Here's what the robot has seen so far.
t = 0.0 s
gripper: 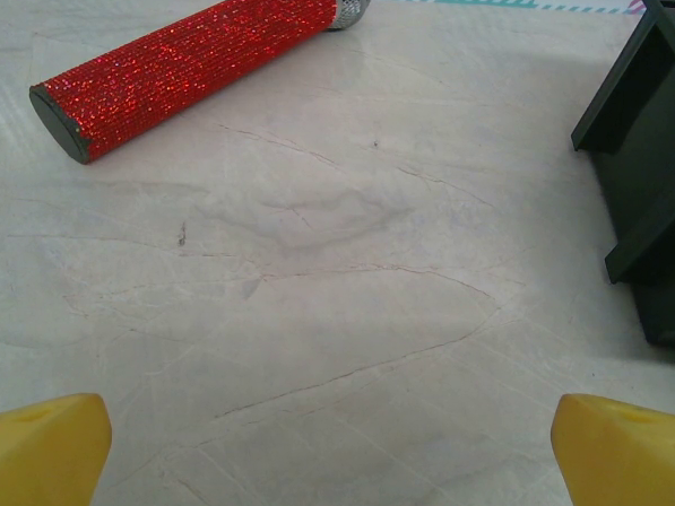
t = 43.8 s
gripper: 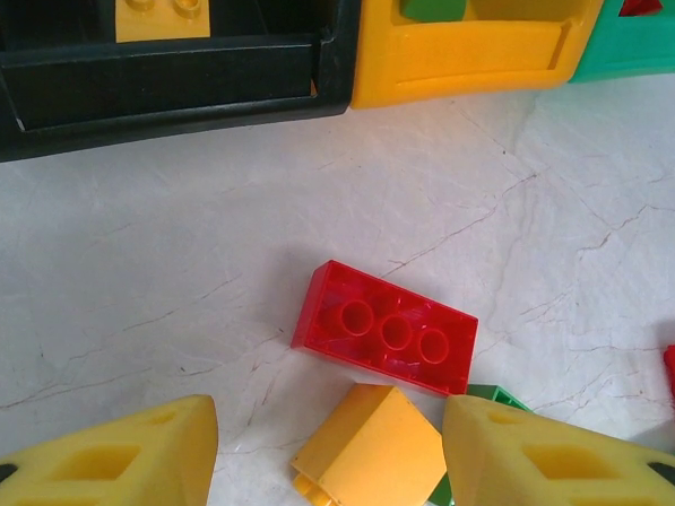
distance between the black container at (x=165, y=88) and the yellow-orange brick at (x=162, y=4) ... 0.046 m.
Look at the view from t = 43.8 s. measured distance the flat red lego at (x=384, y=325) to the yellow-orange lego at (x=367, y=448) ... 0.043 m.
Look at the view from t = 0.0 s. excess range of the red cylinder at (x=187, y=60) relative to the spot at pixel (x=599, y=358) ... 0.054 m.
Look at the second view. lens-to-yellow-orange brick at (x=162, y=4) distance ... 0.156 m.
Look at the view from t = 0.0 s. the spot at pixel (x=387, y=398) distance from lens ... 0.157 m.
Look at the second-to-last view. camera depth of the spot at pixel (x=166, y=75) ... 0.220 m.
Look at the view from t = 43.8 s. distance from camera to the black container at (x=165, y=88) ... 0.133 m.
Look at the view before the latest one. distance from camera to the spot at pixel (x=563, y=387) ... 0.165 m.
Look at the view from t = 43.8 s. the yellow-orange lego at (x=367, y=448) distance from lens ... 0.136 m.
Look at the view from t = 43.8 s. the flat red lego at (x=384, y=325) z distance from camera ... 0.161 m.
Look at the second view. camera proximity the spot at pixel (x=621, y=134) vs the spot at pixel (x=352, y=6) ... The spot at pixel (x=352, y=6).
